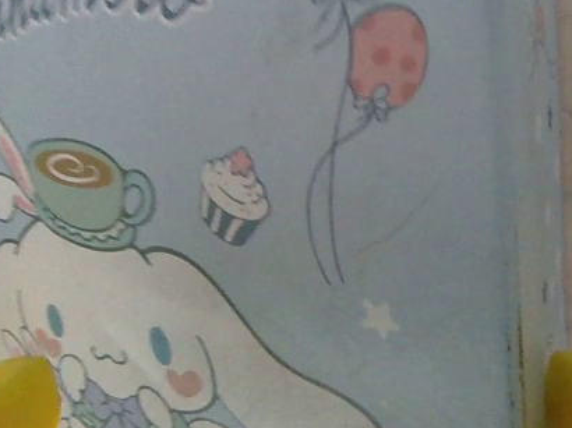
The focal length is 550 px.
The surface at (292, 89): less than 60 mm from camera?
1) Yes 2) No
2
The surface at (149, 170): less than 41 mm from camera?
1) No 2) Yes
1
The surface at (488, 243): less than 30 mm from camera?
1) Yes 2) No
2
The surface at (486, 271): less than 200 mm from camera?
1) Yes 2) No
1
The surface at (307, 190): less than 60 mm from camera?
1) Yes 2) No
2
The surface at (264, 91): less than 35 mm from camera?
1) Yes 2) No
2
